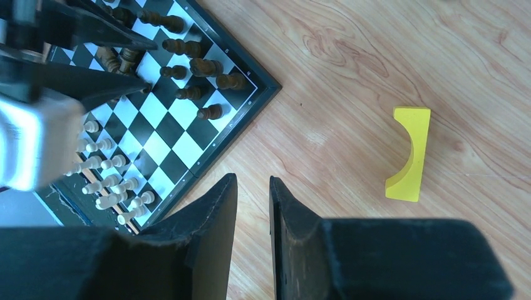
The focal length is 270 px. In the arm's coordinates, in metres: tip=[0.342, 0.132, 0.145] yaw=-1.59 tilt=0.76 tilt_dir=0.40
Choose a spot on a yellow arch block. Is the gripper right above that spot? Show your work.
Yellow arch block: pixel (402, 184)
Going straight down, the gripper lands at: (305, 143)
Offset right in the picture ≈ 0.087 m
Offset up in the picture ≈ -0.024 m
Picture right, in the arm's axes = (cos(yaw), sin(yaw)) = (cos(-1.59), sin(-1.59)) = (-0.019, -1.000)
Picture up, in the arm's axes = (-sin(yaw), cos(yaw)) = (1.000, -0.019)
Move = offset right · picture right + offset up · picture up = 0.087 · (-0.019, -1.000) + (-0.024) · (1.000, -0.019) = (-0.026, -0.087) m
Target = tip + move = (0.342, 0.132) + (-0.026, -0.087) = (0.316, 0.045) m
Length of the move = √((-0.026)² + (-0.087)²) = 0.091 m
Lined up (within 0.02 m)? 0.091 ≥ 0.02, so no
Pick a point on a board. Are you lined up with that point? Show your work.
Board: pixel (170, 143)
Going straight down, the gripper lands at: (305, 143)
Offset right in the picture ≈ -0.157 m
Offset up in the picture ≈ -0.007 m
Picture right, in the arm's axes = (cos(yaw), sin(yaw)) = (cos(-1.59), sin(-1.59)) = (-0.019, -1.000)
Picture up, in the arm's axes = (-sin(yaw), cos(yaw)) = (1.000, -0.019)
Move = offset right · picture right + offset up · picture up = -0.157 · (-0.019, -1.000) + (-0.007) · (1.000, -0.019) = (-0.004, 0.157) m
Target = tip + move = (0.342, 0.132) + (-0.004, 0.157) = (0.338, 0.289) m
Length of the move = √((-0.004)² + 0.157²) = 0.157 m
Lined up (within 0.02 m)? 0.157 ≥ 0.02, so no
